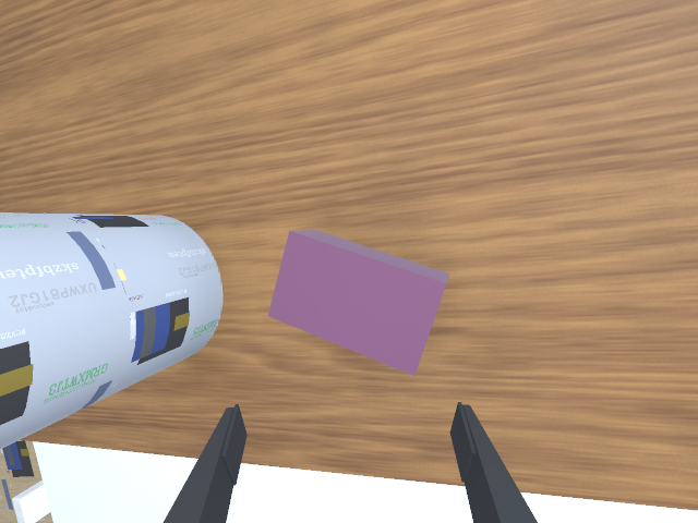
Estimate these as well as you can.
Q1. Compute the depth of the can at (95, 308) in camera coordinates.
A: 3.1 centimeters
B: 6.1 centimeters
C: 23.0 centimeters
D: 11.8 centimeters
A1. D: 11.8 centimeters

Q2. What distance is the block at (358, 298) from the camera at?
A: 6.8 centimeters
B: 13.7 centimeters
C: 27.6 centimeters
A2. B: 13.7 centimeters

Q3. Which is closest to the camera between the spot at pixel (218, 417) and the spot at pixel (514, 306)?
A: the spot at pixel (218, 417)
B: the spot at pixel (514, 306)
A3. B: the spot at pixel (514, 306)

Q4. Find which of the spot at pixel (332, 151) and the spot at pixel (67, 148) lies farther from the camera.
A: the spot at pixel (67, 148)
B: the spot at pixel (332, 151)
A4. A: the spot at pixel (67, 148)

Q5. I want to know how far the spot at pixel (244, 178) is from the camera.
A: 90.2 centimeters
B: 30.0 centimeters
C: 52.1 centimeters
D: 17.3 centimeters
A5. D: 17.3 centimeters

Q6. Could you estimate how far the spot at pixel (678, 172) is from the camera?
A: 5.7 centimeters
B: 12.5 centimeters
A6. B: 12.5 centimeters

